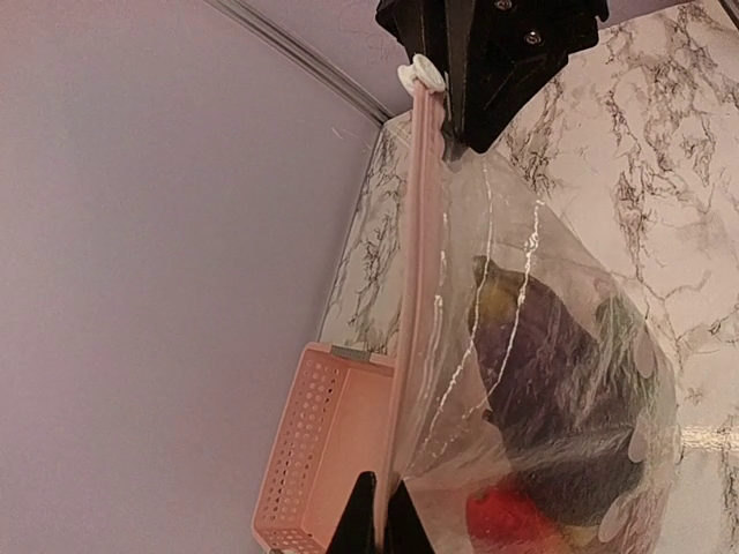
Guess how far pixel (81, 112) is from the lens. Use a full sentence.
Relative to the camera, pixel (81, 112) sits at a depth of 43.7 centimetres.
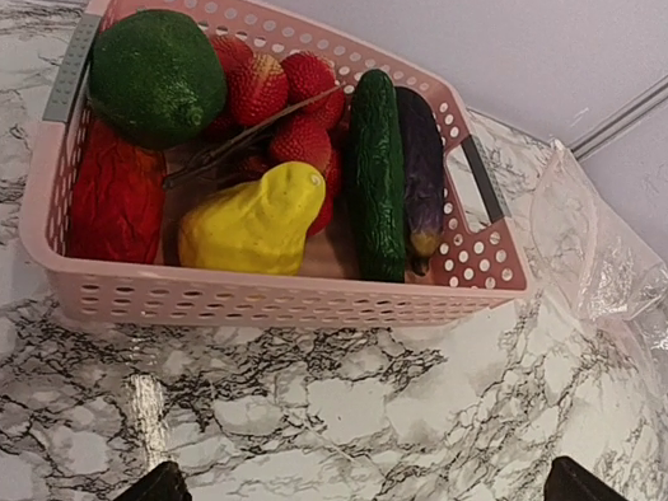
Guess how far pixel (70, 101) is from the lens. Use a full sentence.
Relative to the camera, pixel (70, 101) sits at a depth of 15.2 centimetres.
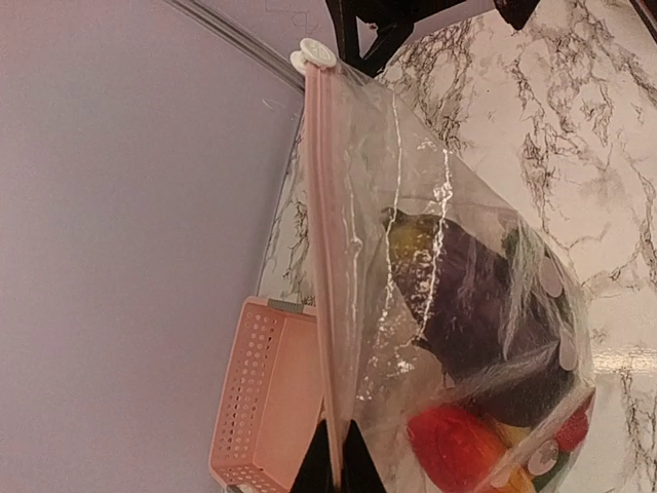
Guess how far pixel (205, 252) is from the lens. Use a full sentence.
Relative to the camera, pixel (205, 252) sits at a depth of 60.5 centimetres.
